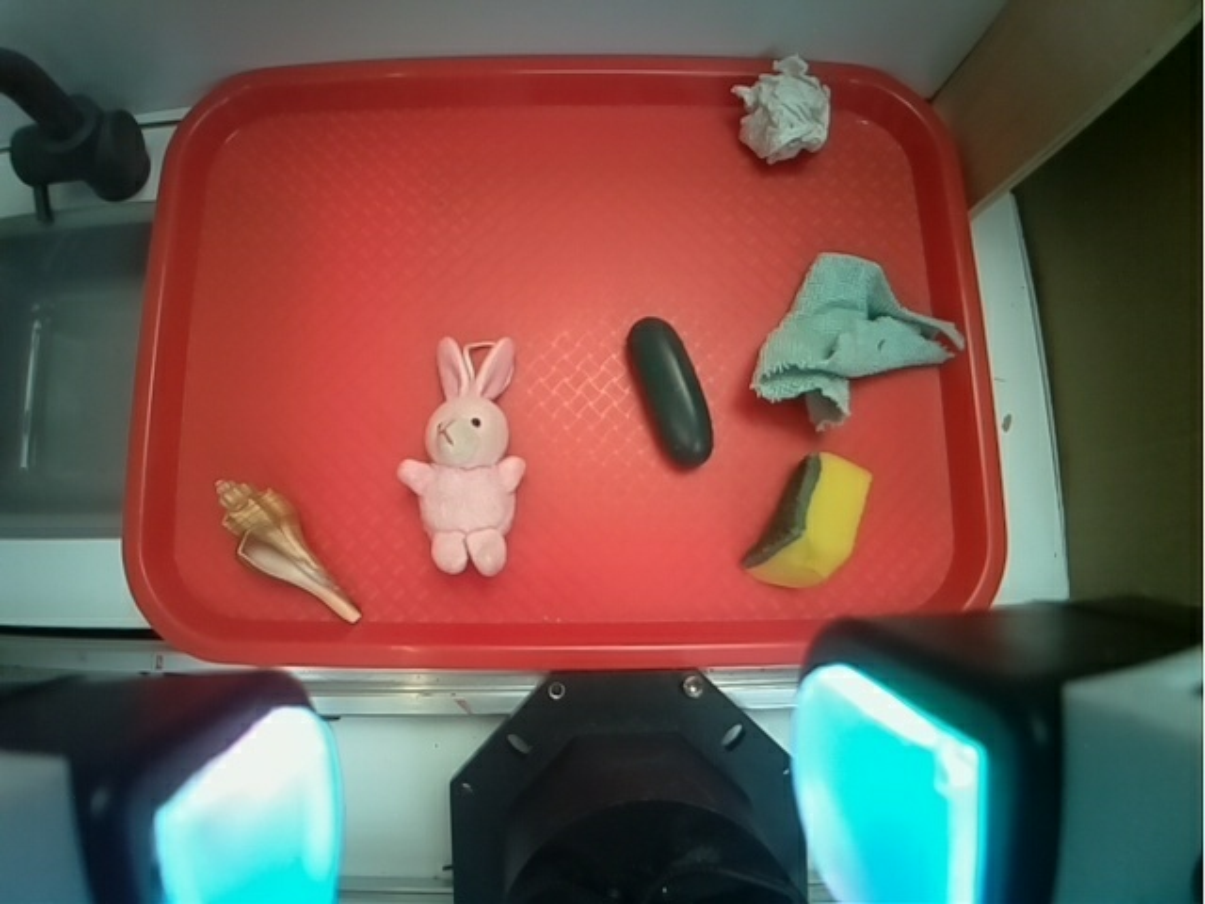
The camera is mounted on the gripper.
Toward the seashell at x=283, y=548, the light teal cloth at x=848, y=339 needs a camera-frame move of 244 millimeters to the left, 90 millimeters down and 2 millimeters back.
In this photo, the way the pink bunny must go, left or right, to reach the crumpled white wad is right.
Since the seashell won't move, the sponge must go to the left in the image to meet it.
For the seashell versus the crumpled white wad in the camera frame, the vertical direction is down.
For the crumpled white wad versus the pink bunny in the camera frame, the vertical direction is up.
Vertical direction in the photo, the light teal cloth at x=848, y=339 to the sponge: down.
